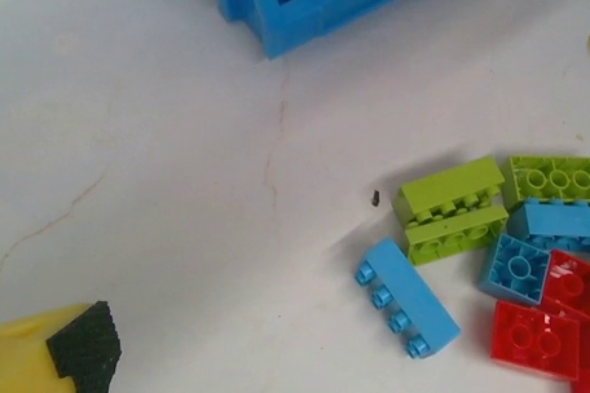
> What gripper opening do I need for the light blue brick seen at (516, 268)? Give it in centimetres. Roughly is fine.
4 cm.
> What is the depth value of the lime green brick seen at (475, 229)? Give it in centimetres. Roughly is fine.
30 cm.
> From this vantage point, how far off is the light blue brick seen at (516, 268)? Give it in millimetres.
303 mm.
